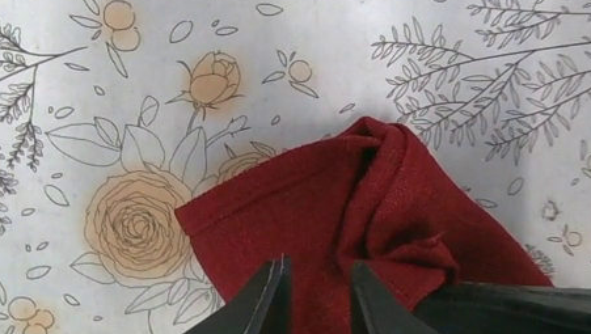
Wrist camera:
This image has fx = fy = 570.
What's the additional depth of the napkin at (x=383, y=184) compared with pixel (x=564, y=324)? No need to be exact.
6cm.
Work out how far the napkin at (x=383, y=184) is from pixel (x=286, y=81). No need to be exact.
5cm.
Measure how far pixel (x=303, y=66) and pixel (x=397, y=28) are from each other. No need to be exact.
4cm.
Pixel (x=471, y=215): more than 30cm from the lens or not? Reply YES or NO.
NO.
